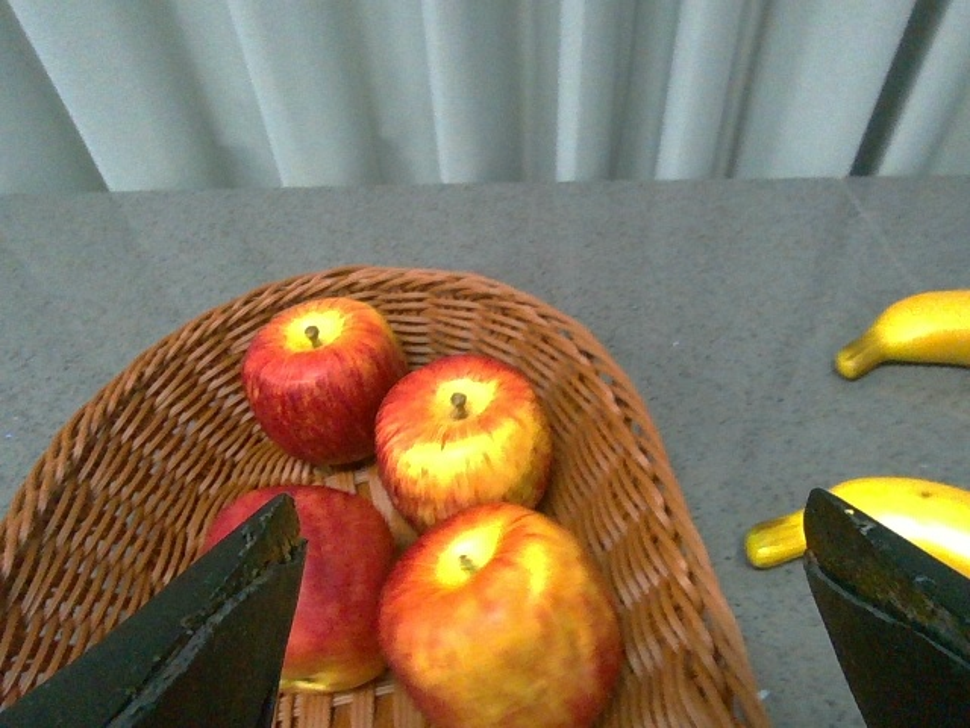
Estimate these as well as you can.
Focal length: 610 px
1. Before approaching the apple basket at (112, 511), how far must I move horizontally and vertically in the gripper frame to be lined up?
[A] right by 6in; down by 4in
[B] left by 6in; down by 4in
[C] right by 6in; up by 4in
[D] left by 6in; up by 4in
B
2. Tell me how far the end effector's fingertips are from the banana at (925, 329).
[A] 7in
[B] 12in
B
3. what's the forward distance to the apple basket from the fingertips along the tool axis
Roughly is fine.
4in
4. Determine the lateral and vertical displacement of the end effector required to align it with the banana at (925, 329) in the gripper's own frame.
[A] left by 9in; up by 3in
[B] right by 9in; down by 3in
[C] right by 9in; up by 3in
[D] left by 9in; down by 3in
B
